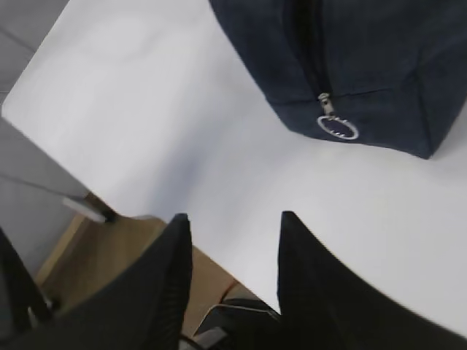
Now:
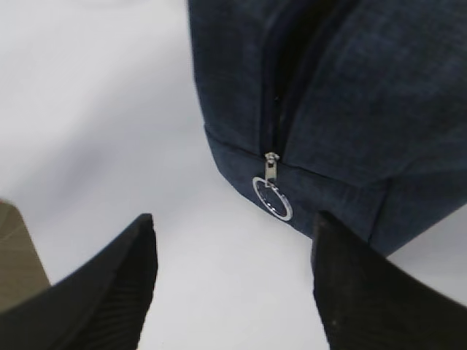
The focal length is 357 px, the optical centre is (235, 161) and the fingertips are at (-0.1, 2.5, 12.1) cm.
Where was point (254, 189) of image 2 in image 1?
[321, 127]
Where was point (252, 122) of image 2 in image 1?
[299, 78]
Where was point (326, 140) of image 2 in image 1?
[354, 67]
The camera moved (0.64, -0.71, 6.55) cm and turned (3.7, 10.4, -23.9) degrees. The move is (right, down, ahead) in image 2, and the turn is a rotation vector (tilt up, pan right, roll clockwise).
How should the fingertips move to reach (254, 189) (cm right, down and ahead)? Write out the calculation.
Match in image 1: (321, 127)
Lens distortion: small
Without the rotation = (321, 127) rotated by (-3.7, -10.4, 23.9) degrees = (258, 174)
Shift in y = 174 − 189 = -15 px
Pixels from centre = 174 − 161 = 13 px
Depth = (focal length × move down − pixels from centre × move ahead) / shift = (357 × (-0.71) − 13 × 6.55) / (-15) = (-253.47 − 85.15) / (-15) = -338.62 / (-15) = 22.6 cm
Right of the camera = (x − centre x) × depth / focal length = (254 − 235) × 22.6 / 357 = 1.2 cm
Down from the camera = (y − centre y) × depth / focal length = (189 − 161) × 22.6 / 357 = 1.8 cm
From the fingertips = (right, down, depth) − fingertips = (1.2, 1.8, 22.6) − (-0.1, 2.5, 12.1) = (1.3, -0.7, 10.5) cm
Between the fingers? no
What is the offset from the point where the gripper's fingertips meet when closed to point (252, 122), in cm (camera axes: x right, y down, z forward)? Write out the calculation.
Match in image 1: (299, 78)
Lens distortion: small
Without the rotation = (299, 78) rotated by (-3.7, -10.4, 23.9) degrees = (257, 122)
Shift in x = 257 − 252 = 5 px, too small to triangulate
Depth by eye ≈ 15.9 cm
Right of the camera = (x − centre x) × depth / focal length = (252 − 235) × 15.9 / 357 = 0.8 cm
Down from the camera = (y − centre y) × depth / focal length = (122 − 161) × 15.9 / 357 = -1.7 cm
From the fingertips = (right, down, depth) − fingertips = (0.8, -1.7, 15.9) − (-0.1, 2.5, 12.1) = (0.9, -4.2, 3.8) cm
Between the fingers? no
